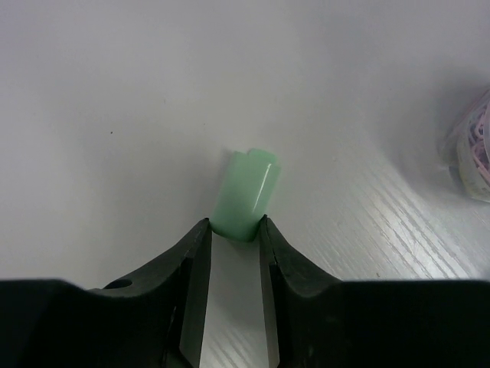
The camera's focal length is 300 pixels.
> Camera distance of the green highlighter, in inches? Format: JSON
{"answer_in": 5.5}
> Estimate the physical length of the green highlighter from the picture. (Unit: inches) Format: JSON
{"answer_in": 1.8}
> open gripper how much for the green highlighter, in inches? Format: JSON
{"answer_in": 0.9}
